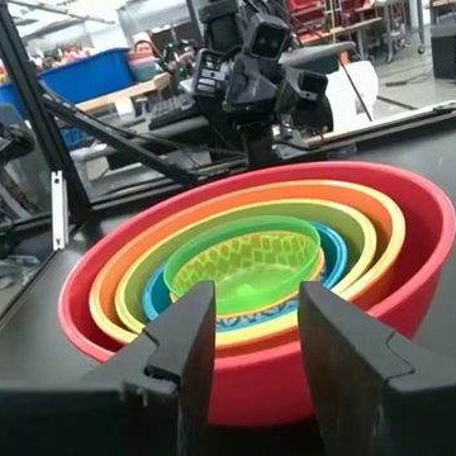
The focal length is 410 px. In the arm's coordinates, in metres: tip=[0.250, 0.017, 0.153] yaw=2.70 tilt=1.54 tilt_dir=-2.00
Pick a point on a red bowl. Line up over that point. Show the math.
Red bowl: pixel (261, 394)
Spot straight below the gripper: below the picture
Error right in the picture ≈ -0.010 m
Error up in the picture ≈ 0.056 m
Picture right, in the arm's axes = (cos(yaw), sin(yaw)) = (cos(2.70), sin(2.70)) = (-0.904, 0.427)
Picture up, in the arm's axes = (-sin(yaw), cos(yaw)) = (-0.427, -0.904)
Move = error right * picture right + error up * picture up = -0.010 * (-0.904, 0.427) + 0.056 * (-0.427, -0.904) = (-0.015, -0.055) m
New position = tip + move = (0.250, 0.017) + (-0.015, -0.055) = (0.235, -0.038) m
Distance to move = sqrt((-0.015)^2 + (-0.055)^2) = 0.057 m
Lined up to begin with (within 0.02 m)? 0.057 >= 0.02, so no
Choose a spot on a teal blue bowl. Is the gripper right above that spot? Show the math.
Teal blue bowl: pixel (156, 298)
Spot straight below the gripper: below the picture
Error right in the picture ≈ -0.077 m
Error up in the picture ≈ 0.167 m
Picture right, in the arm's axes = (cos(yaw), sin(yaw)) = (cos(2.70), sin(2.70)) = (-0.904, 0.427)
Picture up, in the arm's axes = (-sin(yaw), cos(yaw)) = (-0.427, -0.904)
Move = error right * picture right + error up * picture up = -0.077 * (-0.904, 0.427) + 0.167 * (-0.427, -0.904) = (-0.002, -0.184) m
New position = tip + move = (0.250, 0.017) + (-0.002, -0.184) = (0.248, -0.167) m
Distance to move = sqrt((-0.002)^2 + (-0.184)^2) = 0.184 m
Lined up (within 0.02 m)? 0.184 >= 0.02, so no
